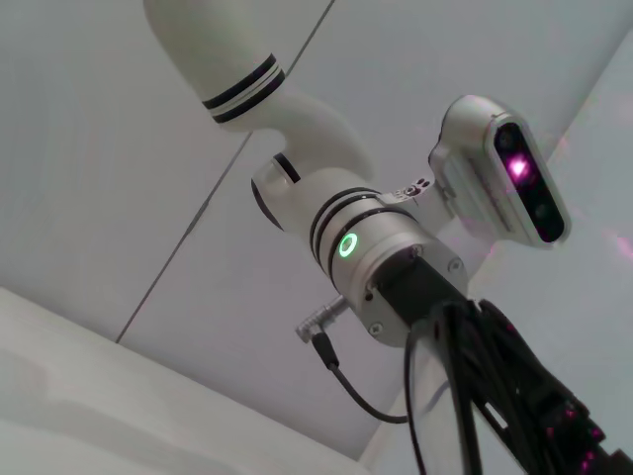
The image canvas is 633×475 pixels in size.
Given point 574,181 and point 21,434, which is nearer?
point 21,434

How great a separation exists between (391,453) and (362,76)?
1.466 feet

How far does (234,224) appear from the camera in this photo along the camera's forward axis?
635mm

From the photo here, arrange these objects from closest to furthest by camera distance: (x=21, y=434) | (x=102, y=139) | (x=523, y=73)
(x=21, y=434) < (x=102, y=139) < (x=523, y=73)

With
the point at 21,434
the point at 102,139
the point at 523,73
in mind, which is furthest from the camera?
the point at 523,73

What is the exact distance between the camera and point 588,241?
68.1 centimetres

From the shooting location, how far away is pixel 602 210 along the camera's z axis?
0.690 metres

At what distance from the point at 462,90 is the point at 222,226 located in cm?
31.8

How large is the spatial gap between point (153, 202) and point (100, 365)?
164 mm

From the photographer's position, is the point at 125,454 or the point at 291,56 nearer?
the point at 125,454

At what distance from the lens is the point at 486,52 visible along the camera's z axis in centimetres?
69.5

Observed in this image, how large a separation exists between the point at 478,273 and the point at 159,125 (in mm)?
439

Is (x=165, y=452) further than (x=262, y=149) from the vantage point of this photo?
No

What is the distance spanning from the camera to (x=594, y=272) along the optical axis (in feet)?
2.143

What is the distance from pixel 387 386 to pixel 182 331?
273mm

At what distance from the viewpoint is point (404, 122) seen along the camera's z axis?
679mm

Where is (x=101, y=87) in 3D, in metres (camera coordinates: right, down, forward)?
(-0.207, -0.141, 0.563)

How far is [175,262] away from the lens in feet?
2.040

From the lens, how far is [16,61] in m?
0.535

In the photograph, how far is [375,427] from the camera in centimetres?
76.1

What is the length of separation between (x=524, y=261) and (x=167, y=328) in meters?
0.428

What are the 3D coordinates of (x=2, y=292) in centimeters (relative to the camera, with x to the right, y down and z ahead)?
(-30.1, 5.0, 56.9)

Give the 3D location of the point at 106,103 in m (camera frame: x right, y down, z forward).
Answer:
(-0.204, -0.127, 0.567)
